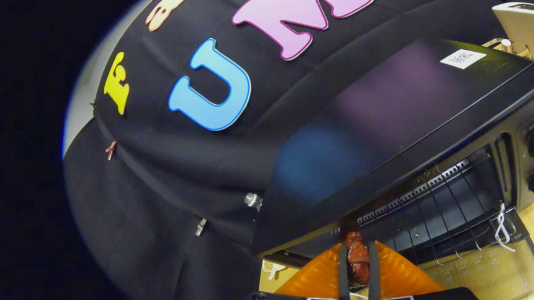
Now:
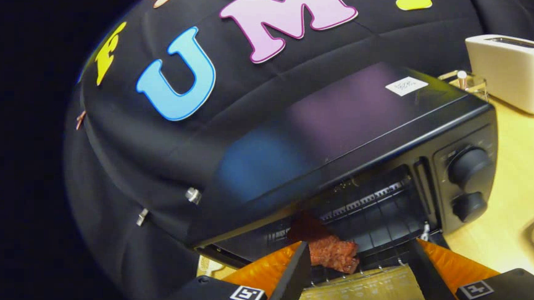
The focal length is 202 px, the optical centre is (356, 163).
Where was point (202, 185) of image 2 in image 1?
[260, 188]
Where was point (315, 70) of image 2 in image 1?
[352, 57]
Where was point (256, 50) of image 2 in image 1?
[284, 48]
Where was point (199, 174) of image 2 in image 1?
[255, 178]
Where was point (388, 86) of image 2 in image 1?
[444, 61]
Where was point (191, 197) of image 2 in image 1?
[250, 202]
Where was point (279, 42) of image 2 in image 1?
[306, 36]
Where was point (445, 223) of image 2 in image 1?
[519, 200]
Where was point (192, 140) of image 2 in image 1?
[241, 146]
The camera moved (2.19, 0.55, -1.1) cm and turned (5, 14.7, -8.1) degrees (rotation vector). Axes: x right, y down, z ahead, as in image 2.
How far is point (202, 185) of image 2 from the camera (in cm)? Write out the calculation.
Same point in image 1: (260, 188)
Lens distortion: too large to triangulate
Depth by eye ≈ 63.1 cm
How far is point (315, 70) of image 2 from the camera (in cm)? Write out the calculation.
Same point in image 1: (352, 57)
Lens distortion: too large to triangulate
Depth by eye ≈ 53.5 cm
